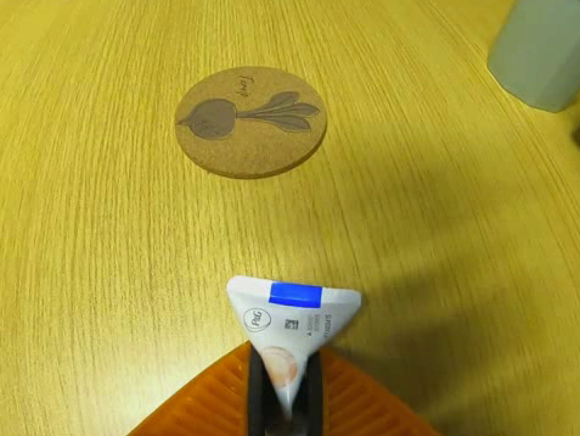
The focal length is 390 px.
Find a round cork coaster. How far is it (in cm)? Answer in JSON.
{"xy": [252, 112], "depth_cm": 20.9}
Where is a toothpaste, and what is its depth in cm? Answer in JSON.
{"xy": [296, 316], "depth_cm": 13.1}
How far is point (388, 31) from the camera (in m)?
0.263
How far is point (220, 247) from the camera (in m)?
0.171
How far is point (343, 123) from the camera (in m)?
0.212
